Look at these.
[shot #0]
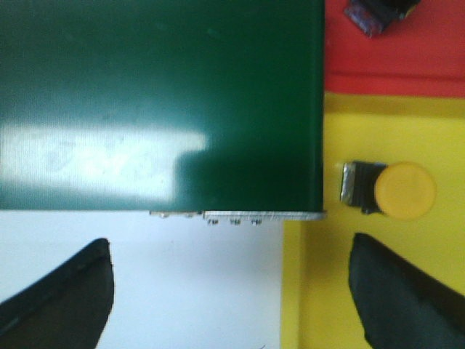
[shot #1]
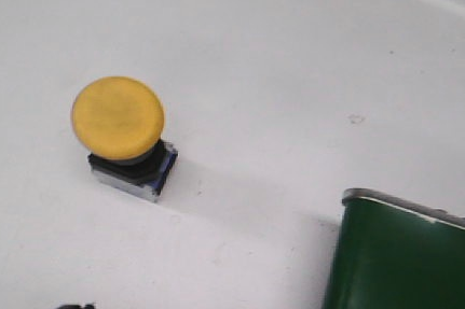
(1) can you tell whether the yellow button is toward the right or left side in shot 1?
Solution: left
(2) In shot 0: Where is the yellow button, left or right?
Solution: right
